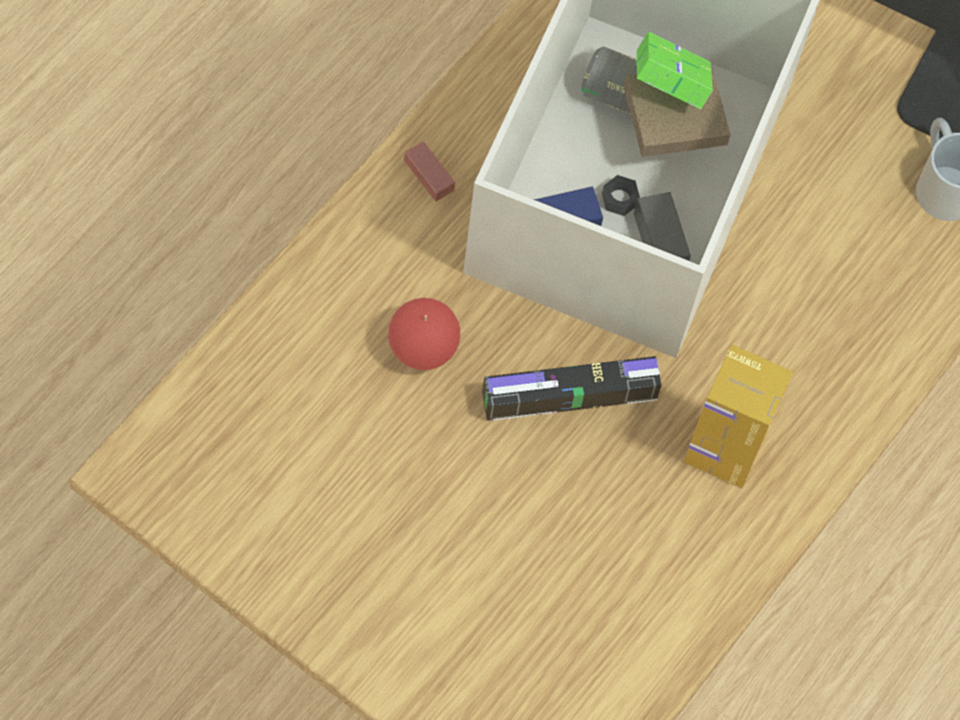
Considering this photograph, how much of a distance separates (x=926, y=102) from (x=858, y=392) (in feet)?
1.259

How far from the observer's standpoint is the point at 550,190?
9.771ft

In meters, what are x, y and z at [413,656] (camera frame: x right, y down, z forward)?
(-0.071, 0.315, 2.746)

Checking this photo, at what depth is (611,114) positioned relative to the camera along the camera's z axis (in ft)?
9.919

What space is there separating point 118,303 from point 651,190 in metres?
1.079

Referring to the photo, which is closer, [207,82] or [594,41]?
[594,41]

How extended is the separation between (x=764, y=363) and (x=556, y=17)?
1.472ft

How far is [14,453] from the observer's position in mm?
3672

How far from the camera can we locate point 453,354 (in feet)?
9.357

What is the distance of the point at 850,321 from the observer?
2937 mm

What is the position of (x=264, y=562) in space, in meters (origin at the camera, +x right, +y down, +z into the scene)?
(-0.232, 0.218, 2.779)

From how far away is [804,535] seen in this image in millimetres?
2829

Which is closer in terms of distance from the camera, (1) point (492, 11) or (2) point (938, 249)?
(2) point (938, 249)

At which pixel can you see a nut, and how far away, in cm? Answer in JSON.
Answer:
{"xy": [623, 186], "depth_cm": 297.4}

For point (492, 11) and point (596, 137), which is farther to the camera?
point (492, 11)

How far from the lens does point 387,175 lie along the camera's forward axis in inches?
117.19

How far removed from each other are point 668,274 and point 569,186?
0.935ft

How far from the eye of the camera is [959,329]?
9.650ft
